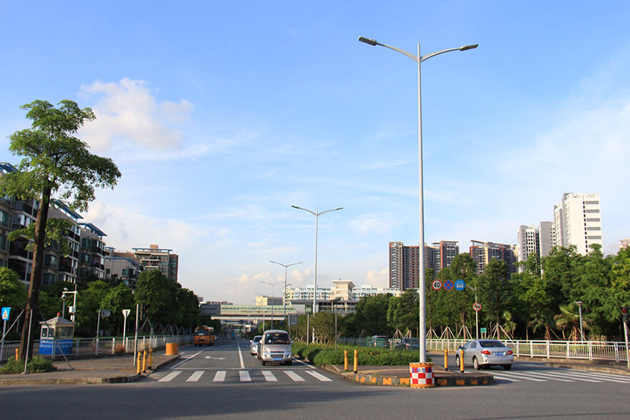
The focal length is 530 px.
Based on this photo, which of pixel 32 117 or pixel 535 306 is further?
pixel 535 306

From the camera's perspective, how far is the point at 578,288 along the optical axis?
138ft

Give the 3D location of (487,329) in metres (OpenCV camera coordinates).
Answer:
(18.26, 12.62, 56.28)

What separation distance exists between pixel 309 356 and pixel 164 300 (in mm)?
37088

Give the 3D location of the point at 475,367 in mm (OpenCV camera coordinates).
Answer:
(7750, 7595, 25703)

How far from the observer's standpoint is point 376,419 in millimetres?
10250

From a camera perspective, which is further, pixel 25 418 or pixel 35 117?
pixel 35 117

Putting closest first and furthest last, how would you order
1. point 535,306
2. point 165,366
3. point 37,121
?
point 37,121
point 165,366
point 535,306

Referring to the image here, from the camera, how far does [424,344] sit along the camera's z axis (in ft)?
57.4

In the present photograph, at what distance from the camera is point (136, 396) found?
13.9 m

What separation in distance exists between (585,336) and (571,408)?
37505 millimetres

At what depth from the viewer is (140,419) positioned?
10.1 m

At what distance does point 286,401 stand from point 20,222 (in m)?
61.7

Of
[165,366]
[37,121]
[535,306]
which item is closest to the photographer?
[37,121]

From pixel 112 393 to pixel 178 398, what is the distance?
2.48 metres

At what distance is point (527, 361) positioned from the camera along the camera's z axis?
3603cm

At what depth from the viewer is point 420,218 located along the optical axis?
18328 millimetres

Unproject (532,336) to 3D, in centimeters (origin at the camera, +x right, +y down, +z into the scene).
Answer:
(2183, 1273, 5356)

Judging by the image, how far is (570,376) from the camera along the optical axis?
22625mm

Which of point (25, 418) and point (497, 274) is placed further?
point (497, 274)

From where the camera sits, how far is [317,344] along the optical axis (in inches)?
1527

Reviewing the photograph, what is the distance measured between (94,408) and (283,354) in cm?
1686

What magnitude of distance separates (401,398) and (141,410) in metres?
6.43
